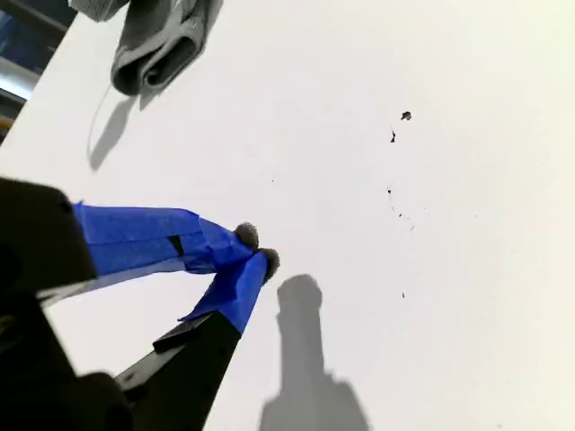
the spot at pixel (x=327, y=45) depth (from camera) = 19 centimetres.
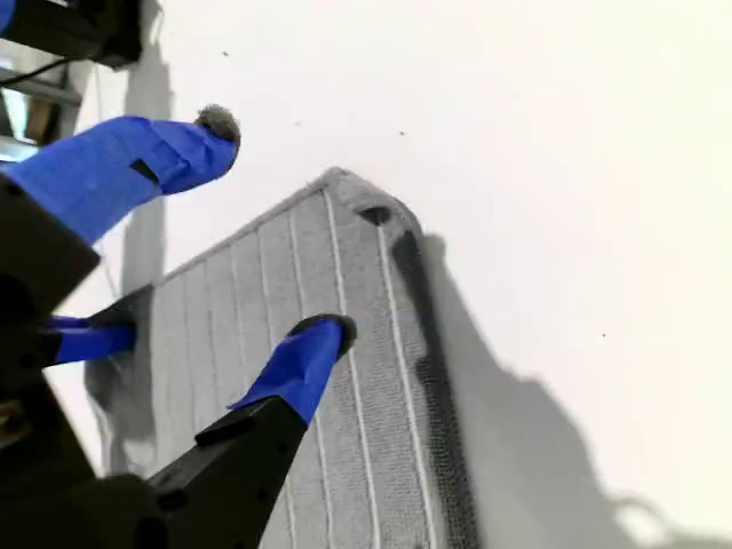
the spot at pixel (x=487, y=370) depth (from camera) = 16 centimetres.
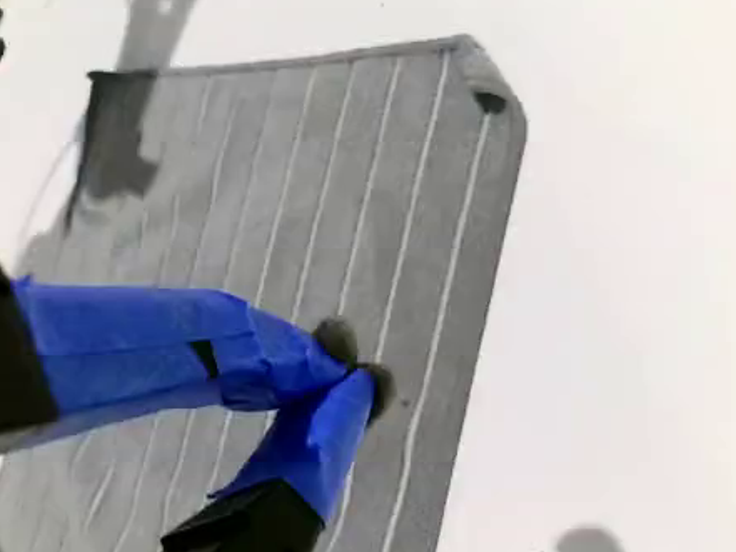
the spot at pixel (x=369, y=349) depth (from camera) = 27 centimetres.
